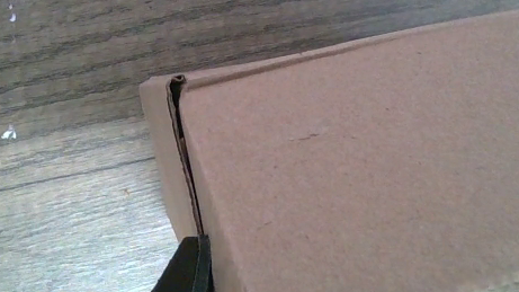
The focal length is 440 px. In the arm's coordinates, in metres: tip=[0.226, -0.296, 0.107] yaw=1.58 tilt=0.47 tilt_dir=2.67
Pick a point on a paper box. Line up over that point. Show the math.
Paper box: at (374, 180)
Spot straight below the gripper: (163, 178)
Gap right in the image ~ 0.021 m
Gap up in the image ~ 0.022 m
Image right, in the arm's axes = (cos(yaw), sin(yaw)) = (cos(1.58), sin(1.58)) = (-0.009, 1.000)
Image up, in the arm's axes = (-sin(yaw), cos(yaw)) = (-1.000, -0.009)
Move = gap right * image right + gap up * image up = 0.021 * (-0.009, 1.000) + 0.022 * (-1.000, -0.009) = (-0.022, 0.021) m
Target = tip + move = (0.226, -0.296) + (-0.022, 0.021) = (0.204, -0.275) m
Distance to move = sqrt((-0.022)**2 + 0.021**2) = 0.030 m
Lined up before moving (within 0.02 m)? 0.030 >= 0.02, so no
